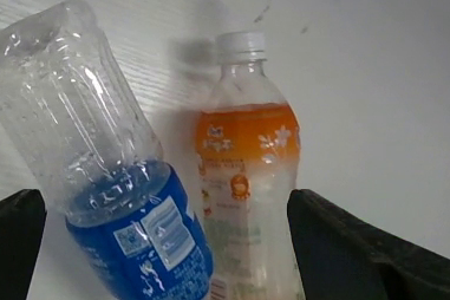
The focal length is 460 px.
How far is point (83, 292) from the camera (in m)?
0.275
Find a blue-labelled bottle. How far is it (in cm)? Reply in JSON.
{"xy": [49, 76], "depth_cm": 20.4}
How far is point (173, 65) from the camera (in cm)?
29.3
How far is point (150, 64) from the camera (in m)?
0.285
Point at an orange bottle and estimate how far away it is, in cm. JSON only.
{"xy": [247, 129], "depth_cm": 25.5}
